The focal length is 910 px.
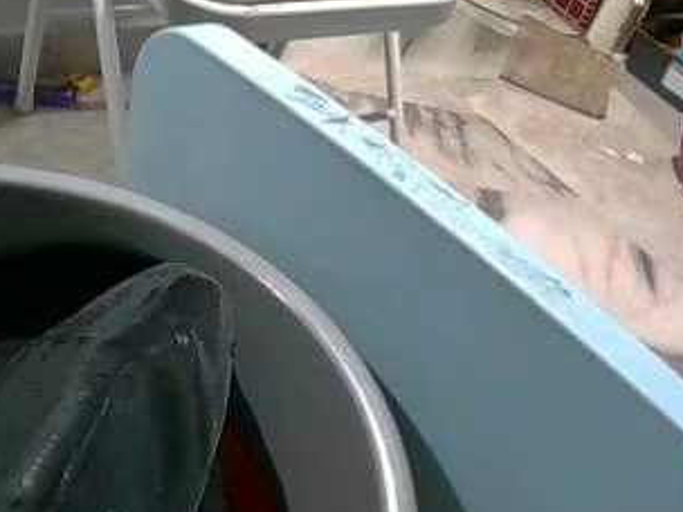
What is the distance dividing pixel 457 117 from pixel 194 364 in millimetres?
1597

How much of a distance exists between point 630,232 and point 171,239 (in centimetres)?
123.2

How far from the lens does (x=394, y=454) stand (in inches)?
14.40

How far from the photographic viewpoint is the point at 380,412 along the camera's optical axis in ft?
1.249

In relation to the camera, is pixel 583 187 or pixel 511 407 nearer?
pixel 511 407

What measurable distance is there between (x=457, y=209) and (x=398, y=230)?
0.091ft

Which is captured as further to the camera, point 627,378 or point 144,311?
point 627,378

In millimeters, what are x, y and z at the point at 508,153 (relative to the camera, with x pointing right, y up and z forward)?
(302, 183, 1606)

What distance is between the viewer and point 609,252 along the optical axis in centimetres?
146.5

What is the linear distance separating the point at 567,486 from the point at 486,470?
0.137 feet

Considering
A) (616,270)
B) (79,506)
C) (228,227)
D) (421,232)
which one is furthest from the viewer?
(616,270)

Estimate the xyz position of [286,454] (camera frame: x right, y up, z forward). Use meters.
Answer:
(-0.025, -0.093, 0.431)

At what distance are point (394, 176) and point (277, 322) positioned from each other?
8.5 centimetres

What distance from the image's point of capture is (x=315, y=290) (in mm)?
449

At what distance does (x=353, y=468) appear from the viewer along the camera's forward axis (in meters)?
0.382

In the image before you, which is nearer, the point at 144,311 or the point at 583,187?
the point at 144,311

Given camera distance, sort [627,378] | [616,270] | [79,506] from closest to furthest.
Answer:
[79,506], [627,378], [616,270]

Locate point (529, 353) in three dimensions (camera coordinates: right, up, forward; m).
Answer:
(0.079, -0.041, 0.373)

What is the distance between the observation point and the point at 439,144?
61.86 inches

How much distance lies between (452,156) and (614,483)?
48.44 inches

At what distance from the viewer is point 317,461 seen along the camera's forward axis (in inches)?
16.13

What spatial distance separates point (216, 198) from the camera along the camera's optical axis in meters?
0.480

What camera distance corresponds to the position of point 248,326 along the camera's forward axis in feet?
1.424
